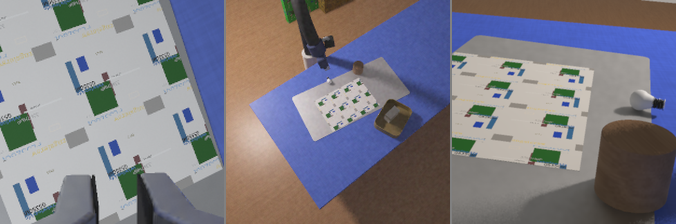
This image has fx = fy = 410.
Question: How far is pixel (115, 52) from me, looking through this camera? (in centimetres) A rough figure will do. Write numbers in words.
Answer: thirty-nine centimetres

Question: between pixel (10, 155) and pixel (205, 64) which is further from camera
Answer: pixel (205, 64)

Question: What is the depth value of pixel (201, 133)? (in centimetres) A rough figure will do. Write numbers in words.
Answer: forty-two centimetres

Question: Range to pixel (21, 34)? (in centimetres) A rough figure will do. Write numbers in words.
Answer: thirty-five centimetres

